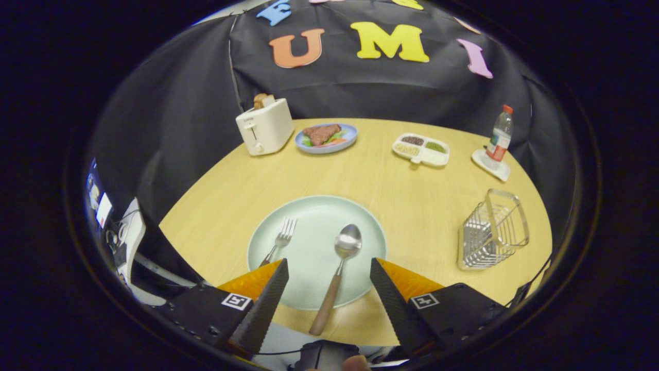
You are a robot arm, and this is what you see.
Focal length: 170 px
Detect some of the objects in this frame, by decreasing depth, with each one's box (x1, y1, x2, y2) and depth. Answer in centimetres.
blue oval plate: [294, 123, 358, 154]; 52.8 cm
brown steak: [303, 124, 341, 146]; 49.9 cm
white toaster: [236, 98, 294, 156]; 43.6 cm
white divided dish: [392, 133, 450, 166]; 40.1 cm
metal fork: [259, 216, 297, 267]; 24.8 cm
metal spoon: [309, 224, 362, 336]; 23.2 cm
light green plate: [247, 195, 387, 310]; 21.6 cm

